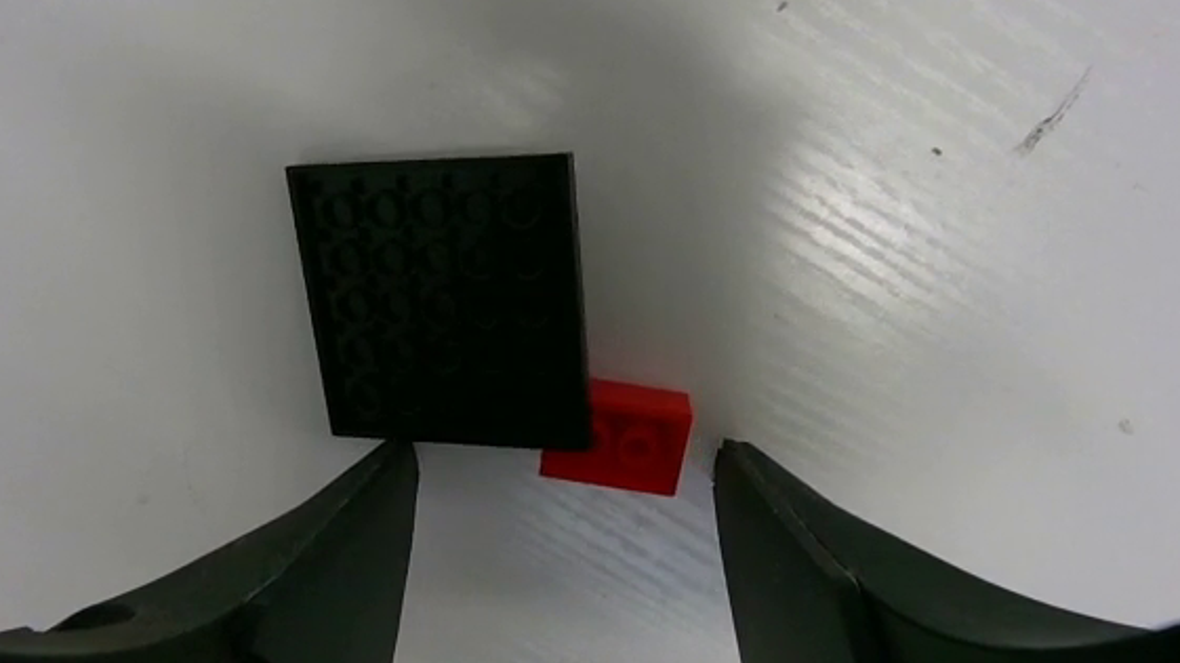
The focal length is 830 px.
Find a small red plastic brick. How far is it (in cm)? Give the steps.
Location: (617, 436)
Endpoints: (609, 486), (626, 384)
Size in the image = √((626 - 609)² + (486 - 384)²) = 103 px
Actual size ≈ 1.8 cm
Distance from the camera = focal length × actual size / size in the image = 830 × 1.8 / 103 = 14.5 cm
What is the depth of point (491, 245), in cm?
12.7
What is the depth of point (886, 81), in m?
0.127
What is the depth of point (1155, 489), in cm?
14.9
